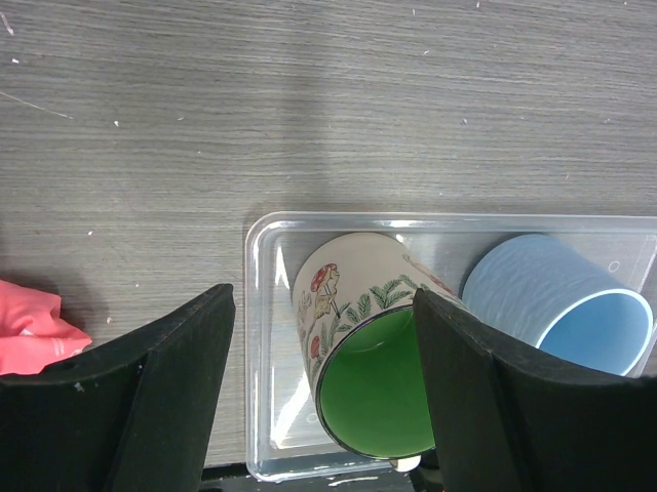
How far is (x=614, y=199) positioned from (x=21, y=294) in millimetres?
438

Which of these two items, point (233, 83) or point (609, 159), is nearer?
point (233, 83)

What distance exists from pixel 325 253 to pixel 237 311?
0.08 meters

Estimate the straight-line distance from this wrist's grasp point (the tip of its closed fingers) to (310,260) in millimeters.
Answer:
138

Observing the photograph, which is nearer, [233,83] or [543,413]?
[543,413]

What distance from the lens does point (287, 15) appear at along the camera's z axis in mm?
233

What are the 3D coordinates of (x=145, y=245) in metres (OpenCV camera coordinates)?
(-0.122, -0.002, 0.267)

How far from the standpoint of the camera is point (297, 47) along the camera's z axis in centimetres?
24.0

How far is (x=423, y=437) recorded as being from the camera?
23.5 centimetres

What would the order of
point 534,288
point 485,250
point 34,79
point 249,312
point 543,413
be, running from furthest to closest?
point 485,250 → point 249,312 → point 534,288 → point 34,79 → point 543,413

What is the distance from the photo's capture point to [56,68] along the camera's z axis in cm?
22.0

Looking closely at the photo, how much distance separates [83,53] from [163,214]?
0.10 m

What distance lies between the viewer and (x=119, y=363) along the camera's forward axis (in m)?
0.08

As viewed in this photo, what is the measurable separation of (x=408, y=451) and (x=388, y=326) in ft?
0.33

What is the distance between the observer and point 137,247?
266mm

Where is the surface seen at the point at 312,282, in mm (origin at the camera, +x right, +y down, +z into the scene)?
(-11, 22, 261)

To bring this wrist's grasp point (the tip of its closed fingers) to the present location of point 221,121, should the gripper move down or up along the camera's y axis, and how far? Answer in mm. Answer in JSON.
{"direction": "up", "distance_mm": 95}

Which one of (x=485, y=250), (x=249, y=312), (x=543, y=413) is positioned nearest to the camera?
(x=543, y=413)

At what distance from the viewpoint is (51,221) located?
0.25 metres

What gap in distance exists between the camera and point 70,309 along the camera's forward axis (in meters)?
0.27

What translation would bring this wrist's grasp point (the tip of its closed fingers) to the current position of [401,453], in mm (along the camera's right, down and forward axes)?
(43, 100, 77)

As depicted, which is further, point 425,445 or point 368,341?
point 368,341

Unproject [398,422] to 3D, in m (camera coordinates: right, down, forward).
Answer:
(0.042, 0.106, 0.243)

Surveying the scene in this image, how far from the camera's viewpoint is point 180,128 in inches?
9.63

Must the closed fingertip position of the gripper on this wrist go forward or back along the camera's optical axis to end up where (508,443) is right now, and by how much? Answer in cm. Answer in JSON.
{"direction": "back", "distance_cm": 7.8}

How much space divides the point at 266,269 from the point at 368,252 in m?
0.08

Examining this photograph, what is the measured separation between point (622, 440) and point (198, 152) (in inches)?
9.80
